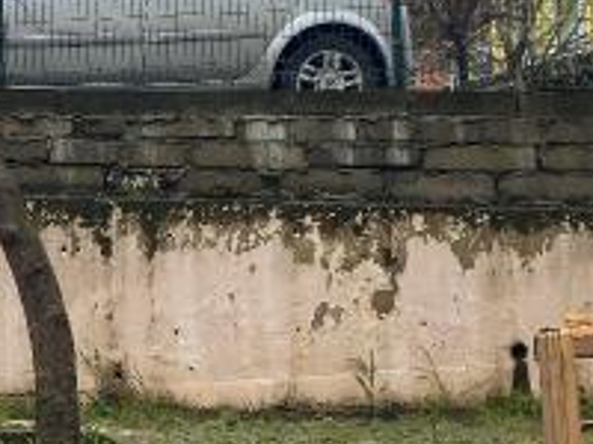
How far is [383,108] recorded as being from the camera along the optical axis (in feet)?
34.3

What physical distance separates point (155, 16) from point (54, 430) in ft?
12.4

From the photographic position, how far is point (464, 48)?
11452 mm

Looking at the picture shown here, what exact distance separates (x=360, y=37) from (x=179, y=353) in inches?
106

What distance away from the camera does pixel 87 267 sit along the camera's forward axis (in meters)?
9.91

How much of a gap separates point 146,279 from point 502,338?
2037 mm

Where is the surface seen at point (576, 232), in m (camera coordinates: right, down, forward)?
(1.57, 0.06, 10.32)

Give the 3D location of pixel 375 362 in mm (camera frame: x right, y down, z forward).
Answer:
(436, 794, 10115)

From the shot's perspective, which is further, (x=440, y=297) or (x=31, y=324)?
(x=440, y=297)

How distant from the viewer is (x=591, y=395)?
10.1 metres

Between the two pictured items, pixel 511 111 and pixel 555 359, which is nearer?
pixel 555 359

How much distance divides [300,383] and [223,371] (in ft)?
1.45

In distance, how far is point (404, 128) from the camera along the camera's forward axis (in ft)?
34.0

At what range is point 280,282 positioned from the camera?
1003 centimetres

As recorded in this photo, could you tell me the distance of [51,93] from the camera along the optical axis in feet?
33.2

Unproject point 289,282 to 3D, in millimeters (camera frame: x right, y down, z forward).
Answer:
(-44, 342, 10048)

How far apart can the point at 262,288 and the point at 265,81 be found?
72.0 inches

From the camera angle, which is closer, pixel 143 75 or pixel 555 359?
pixel 555 359

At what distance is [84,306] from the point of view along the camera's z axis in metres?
9.90

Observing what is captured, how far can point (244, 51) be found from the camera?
11.2 metres

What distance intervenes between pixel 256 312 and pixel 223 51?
77.4 inches
